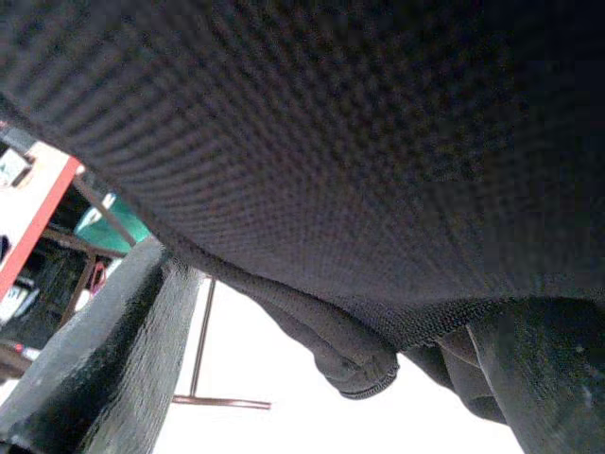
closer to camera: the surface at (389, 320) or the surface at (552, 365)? surface at (552, 365)
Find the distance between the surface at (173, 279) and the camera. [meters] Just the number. 0.070
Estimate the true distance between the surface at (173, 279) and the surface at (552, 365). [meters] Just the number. 0.067
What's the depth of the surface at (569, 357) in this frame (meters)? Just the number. 0.061
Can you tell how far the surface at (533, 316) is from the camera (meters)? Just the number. 0.069
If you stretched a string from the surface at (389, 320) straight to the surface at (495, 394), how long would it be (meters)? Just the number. 0.025
